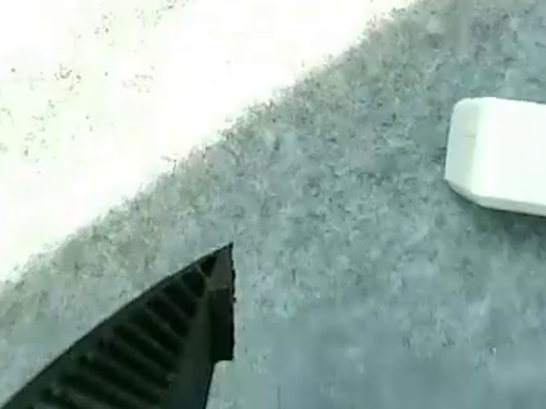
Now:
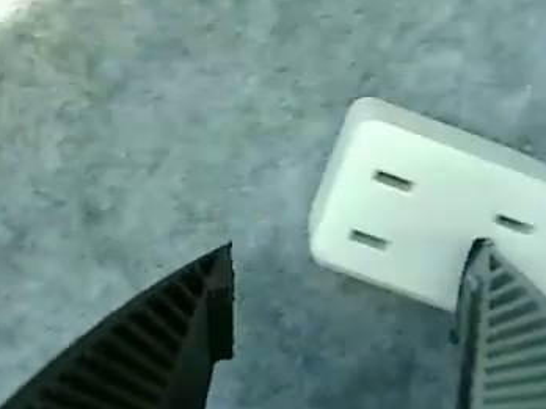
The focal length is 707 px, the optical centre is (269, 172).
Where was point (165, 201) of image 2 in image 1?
hidden
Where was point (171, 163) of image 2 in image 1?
hidden
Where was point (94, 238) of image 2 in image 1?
out of view
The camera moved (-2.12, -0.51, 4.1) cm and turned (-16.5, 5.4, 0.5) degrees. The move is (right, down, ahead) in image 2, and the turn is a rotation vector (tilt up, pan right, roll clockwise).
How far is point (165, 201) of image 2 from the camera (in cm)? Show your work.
Match in image 1: hidden, so can't triangulate
Estimated depth ≈ 14.2 cm
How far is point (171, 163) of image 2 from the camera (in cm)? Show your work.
Match in image 1: hidden, so can't triangulate
Estimated depth ≈ 14.0 cm
